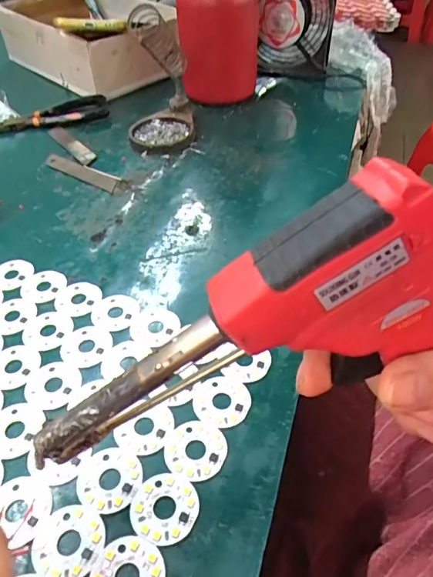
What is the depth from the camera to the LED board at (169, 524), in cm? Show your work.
Opposite edges: (164, 473), (164, 546)
Real size across the line of sight ≈ 3.4 cm
Size in the image = 546 − 473 = 73 px
Focal length ≈ 450 px
Distance = focal length × real size ÷ size in the image = 450 × 3.4 ÷ 73 = 21.0 cm
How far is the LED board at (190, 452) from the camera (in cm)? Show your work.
Opposite edges: (163, 451), (228, 451)
Real size across the line of sight ≈ 3.2 cm
Size in the image = 228 − 163 = 65 px
Distance = focal length × real size ÷ size in the image = 450 × 3.2 ÷ 65 = 22.2 cm
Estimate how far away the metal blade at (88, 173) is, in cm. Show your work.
Opposite edges: (46, 158), (117, 186)
Real size across the line of sight ≈ 7.4 cm
Size in the image = √((117 − 46)² + (186 − 158)²) = 76 px
Distance = focal length × real size ÷ size in the image = 450 × 7.4 ÷ 76 = 43.8 cm
